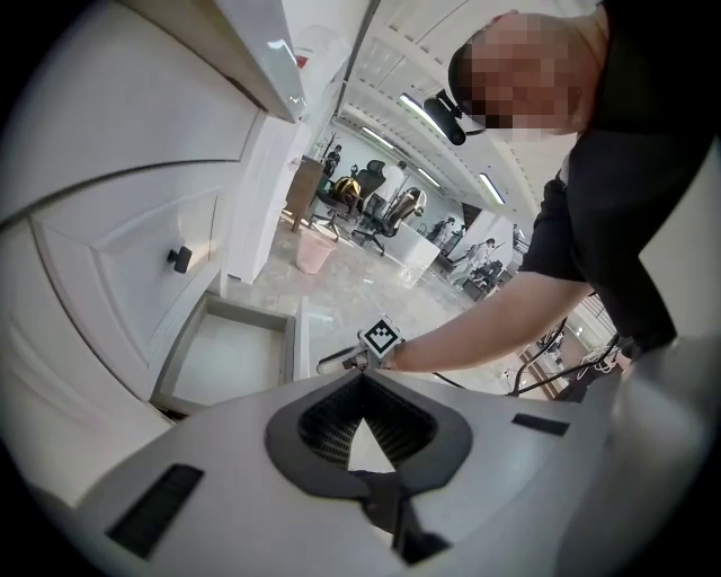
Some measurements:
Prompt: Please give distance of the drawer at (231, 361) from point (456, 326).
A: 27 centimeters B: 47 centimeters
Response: B

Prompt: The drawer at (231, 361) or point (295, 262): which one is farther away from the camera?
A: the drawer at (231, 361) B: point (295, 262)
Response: B

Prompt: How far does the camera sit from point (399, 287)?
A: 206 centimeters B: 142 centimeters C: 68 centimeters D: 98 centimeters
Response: A

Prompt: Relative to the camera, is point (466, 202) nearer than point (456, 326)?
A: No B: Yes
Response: A

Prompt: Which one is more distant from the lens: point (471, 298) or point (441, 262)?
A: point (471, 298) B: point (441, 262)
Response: B

